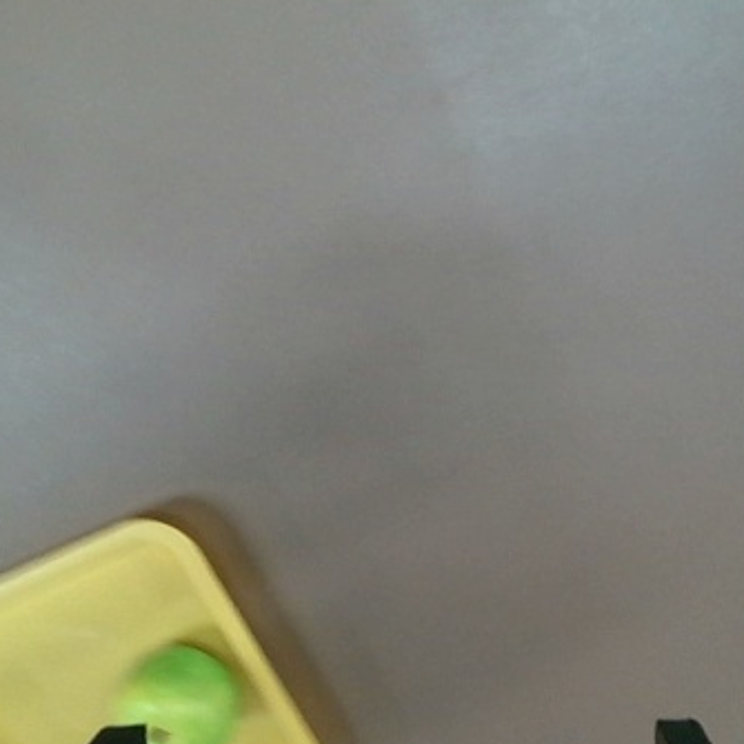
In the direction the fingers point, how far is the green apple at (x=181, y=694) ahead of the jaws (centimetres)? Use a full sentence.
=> The gripper's remaining advance to be level with the green apple at (x=181, y=694) is 37.2 centimetres.
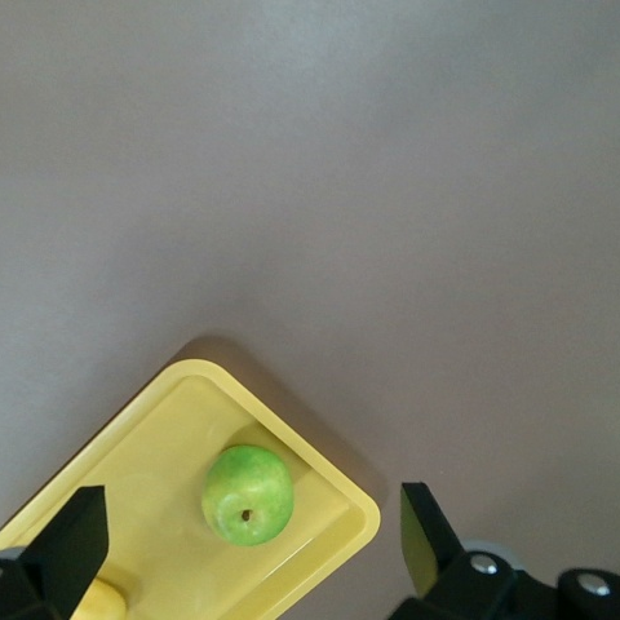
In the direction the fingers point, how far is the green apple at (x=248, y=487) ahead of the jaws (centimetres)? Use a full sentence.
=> The gripper's remaining advance to be level with the green apple at (x=248, y=487) is 23.4 centimetres.
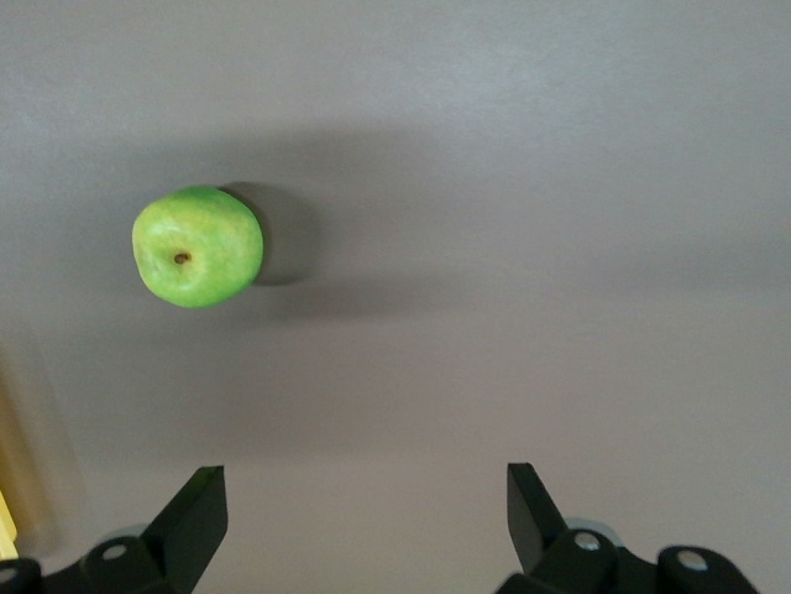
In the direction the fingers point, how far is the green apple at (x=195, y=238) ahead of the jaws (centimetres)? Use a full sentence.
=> The gripper's remaining advance to be level with the green apple at (x=195, y=238) is 14.3 centimetres.
